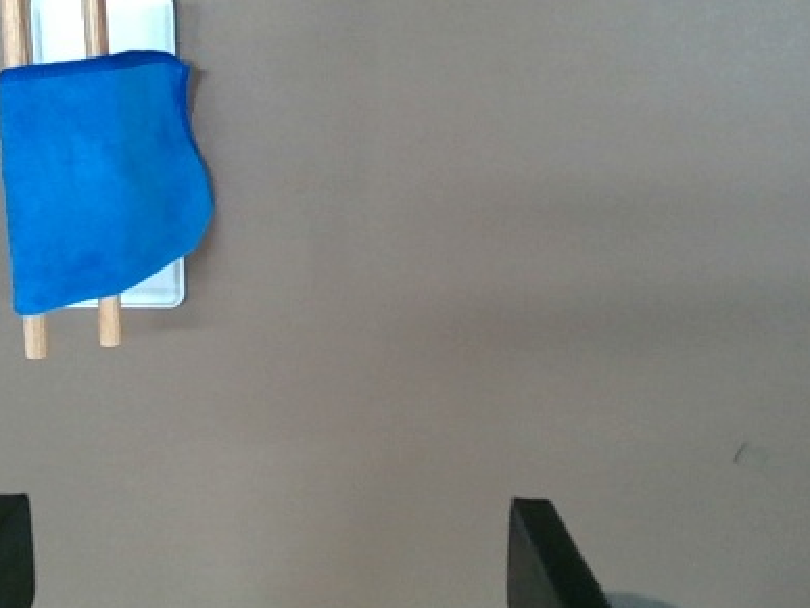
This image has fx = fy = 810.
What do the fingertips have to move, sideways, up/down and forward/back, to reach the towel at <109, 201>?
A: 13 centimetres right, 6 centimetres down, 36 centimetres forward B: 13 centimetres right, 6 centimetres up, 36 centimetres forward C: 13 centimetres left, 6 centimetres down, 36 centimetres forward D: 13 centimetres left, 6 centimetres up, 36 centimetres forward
D: 13 centimetres left, 6 centimetres up, 36 centimetres forward
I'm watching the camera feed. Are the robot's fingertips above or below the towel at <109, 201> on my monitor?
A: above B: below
B: below
